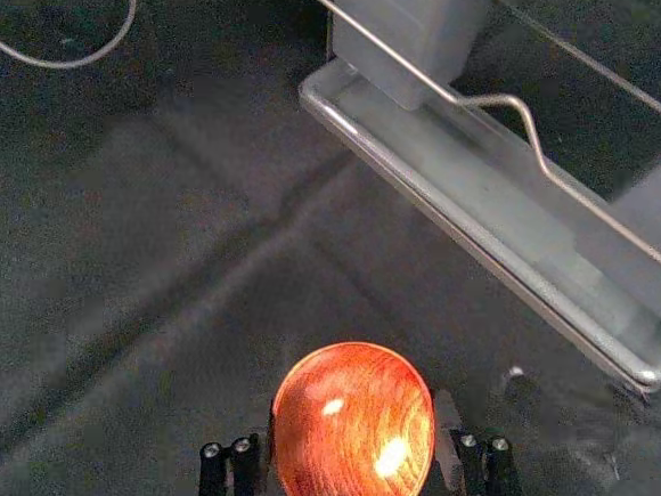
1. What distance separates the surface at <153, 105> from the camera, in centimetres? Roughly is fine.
27 centimetres
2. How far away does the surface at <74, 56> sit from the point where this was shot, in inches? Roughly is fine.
11 inches
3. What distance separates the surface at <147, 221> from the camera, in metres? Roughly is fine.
0.25 metres
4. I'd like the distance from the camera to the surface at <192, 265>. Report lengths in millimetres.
237 millimetres
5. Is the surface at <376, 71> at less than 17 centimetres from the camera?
No
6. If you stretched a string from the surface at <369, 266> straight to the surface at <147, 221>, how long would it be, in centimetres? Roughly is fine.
12 centimetres
